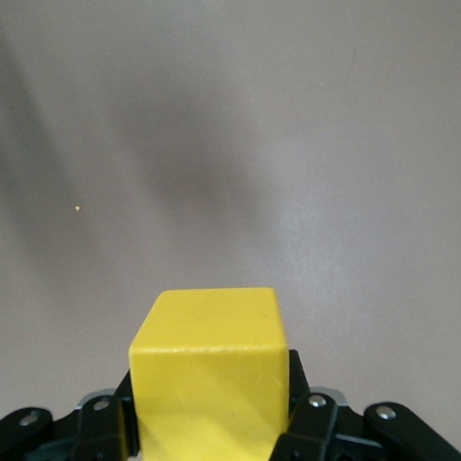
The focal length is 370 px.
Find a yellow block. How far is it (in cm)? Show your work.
Location: (209, 348)
Endpoints: (131, 374), (287, 374)
Apparent size = 287 − 131 = 156 px
Actual size ≈ 5.0 cm
Depth = focal length × actual size ÷ apparent size = 370 × 5.0 ÷ 156 = 11.9 cm
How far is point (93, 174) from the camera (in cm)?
41.1
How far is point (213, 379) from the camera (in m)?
0.116
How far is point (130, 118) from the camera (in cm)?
40.3
